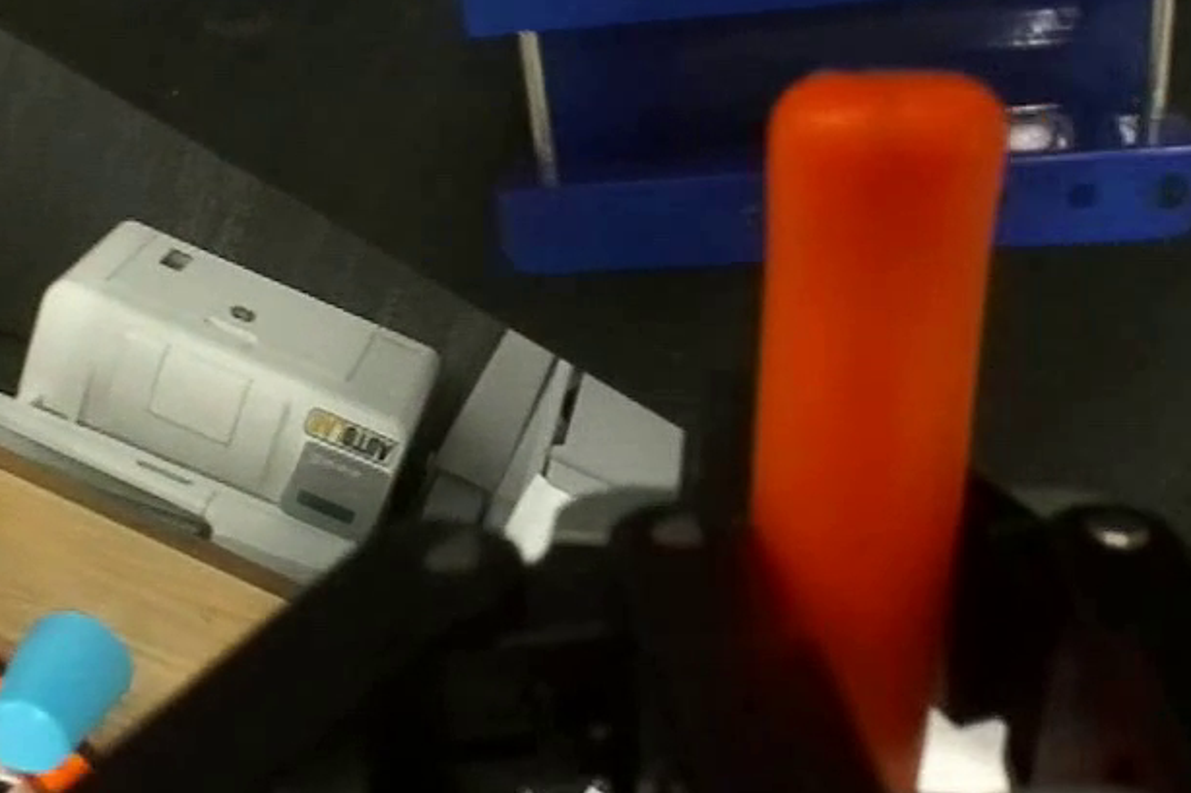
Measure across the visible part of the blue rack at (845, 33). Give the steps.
Real size ≈ 18.2 cm
Edges: (522, 58), (1170, 8)
Size in pixels = √((1170 - 522)² + (58 - 8)²) = 650 px
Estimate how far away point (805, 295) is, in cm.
13.1
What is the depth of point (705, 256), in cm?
39.1
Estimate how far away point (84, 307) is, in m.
1.395
